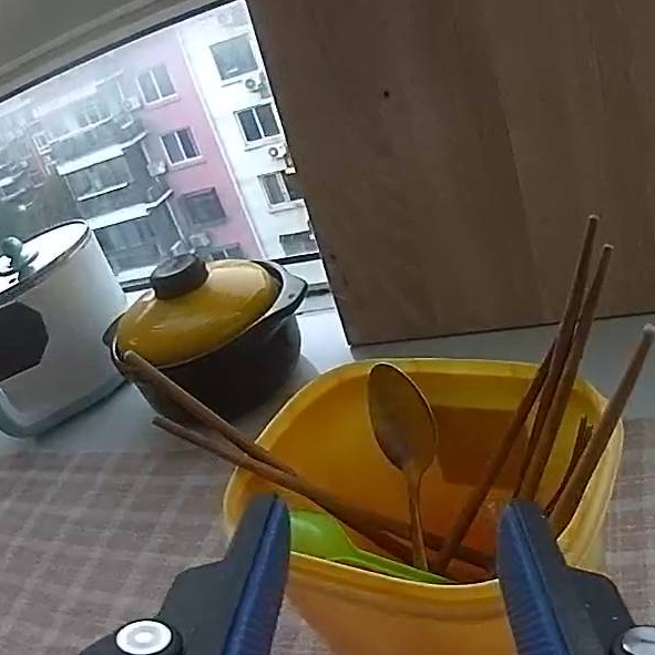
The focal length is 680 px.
Laying a cloth over one half of the frame, left or right, which half leaves the part of the yellow container at pixel (431,648) covered?
1. left 2. right
=> 2
If you stood in front of the camera looking at it, would the yellow-lidded pot at pixel (197,304) be on your right?
1. no 2. yes
=> 2
